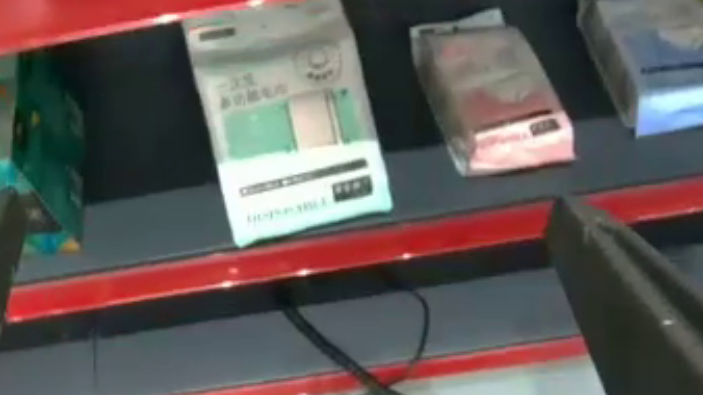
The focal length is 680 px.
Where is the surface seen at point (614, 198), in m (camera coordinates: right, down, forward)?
(0.273, 0.004, 0.775)

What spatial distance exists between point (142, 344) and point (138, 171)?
0.36 metres

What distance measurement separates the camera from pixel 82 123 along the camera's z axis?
75.8cm

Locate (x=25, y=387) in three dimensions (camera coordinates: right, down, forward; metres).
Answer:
(-0.487, 0.286, 0.949)

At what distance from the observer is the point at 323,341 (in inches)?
40.36

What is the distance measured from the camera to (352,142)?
72.0cm

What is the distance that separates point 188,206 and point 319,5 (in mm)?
254

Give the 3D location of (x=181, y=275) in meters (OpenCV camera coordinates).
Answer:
(-0.179, 0.083, 0.703)

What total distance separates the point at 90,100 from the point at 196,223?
0.20 m

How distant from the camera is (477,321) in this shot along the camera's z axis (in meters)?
1.08

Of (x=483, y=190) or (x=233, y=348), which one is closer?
(x=483, y=190)

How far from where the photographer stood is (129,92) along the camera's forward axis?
0.79 meters

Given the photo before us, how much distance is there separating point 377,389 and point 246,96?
1.762 feet

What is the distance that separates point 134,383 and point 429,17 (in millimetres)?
649

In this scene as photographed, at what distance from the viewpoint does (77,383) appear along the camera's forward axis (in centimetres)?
95.9

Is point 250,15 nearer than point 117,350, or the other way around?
point 250,15

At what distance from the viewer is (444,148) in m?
0.79

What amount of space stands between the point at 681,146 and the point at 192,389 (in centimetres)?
69.2

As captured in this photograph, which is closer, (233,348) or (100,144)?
(100,144)

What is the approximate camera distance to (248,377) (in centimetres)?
98.9

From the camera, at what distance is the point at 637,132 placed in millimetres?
803
